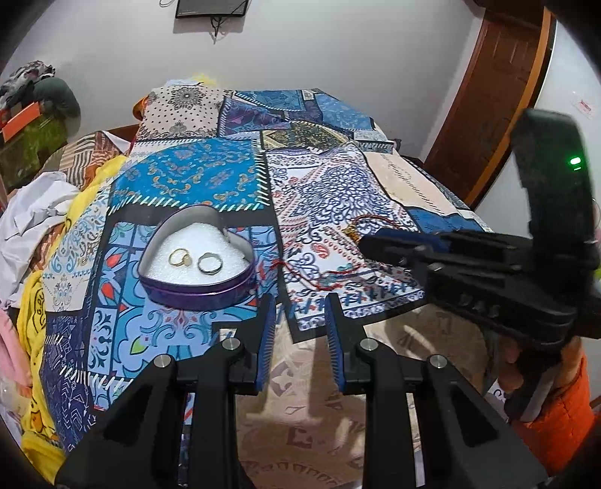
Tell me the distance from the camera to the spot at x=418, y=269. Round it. 0.11 metres.
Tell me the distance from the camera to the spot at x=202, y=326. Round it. 0.16 metres.
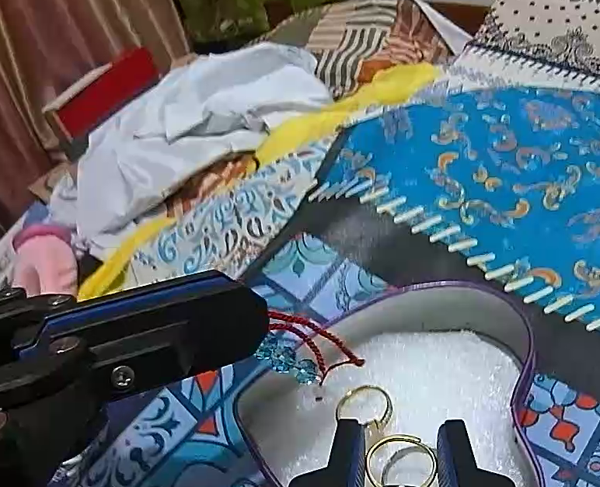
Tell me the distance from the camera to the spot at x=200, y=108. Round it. 0.71 metres.
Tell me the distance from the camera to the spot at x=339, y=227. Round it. 0.23 metres.
